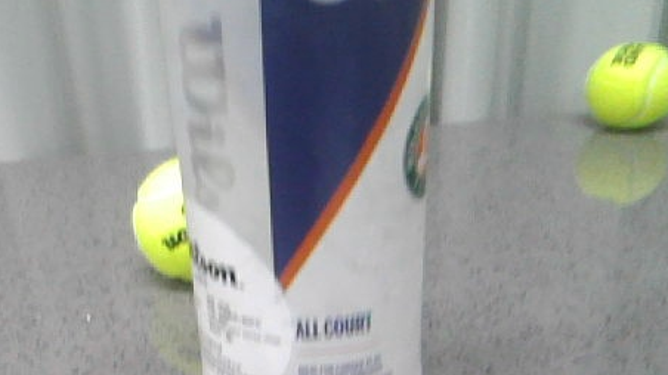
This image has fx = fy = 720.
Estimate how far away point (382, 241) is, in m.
0.200
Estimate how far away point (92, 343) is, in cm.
35.1
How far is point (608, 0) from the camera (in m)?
0.617
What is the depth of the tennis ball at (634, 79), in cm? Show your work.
True size ≈ 6.3 cm
Edges: (634, 43), (634, 127)
Apparent size = 127 - 43 = 84 px
Depth = focal length × true size / apparent size = 720 × 6.3 / 84 = 54.0 cm
